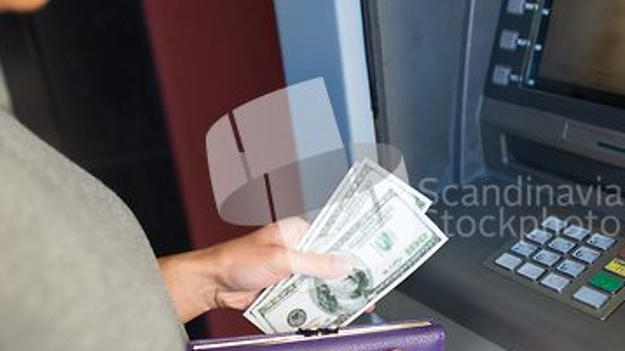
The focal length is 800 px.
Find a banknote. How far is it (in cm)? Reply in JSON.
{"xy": [372, 262], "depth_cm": 63.9}
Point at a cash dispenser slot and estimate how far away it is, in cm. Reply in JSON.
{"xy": [603, 177], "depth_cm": 65.2}
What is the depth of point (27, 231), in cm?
39.1
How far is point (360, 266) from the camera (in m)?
0.64
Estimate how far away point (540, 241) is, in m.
0.62
